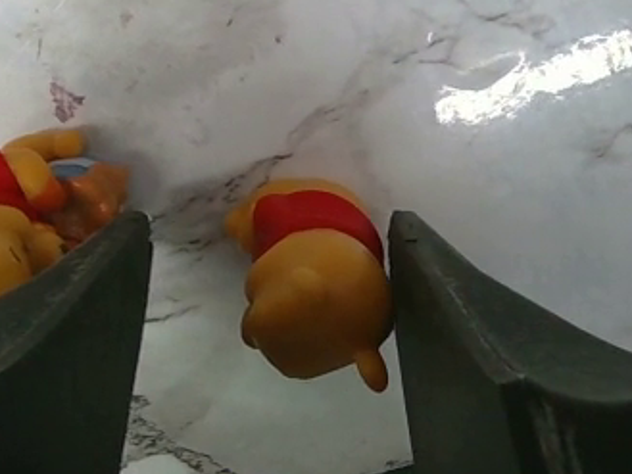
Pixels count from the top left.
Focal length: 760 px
Ignore everything else; how wide is the small orange bear seen at (x=317, y=317)? Give it in cm.
approximately 2.4 centimetres
How far back from the lens is the small orange bear seen at (x=317, y=317)? Give it in cm.
approximately 12.6 centimetres
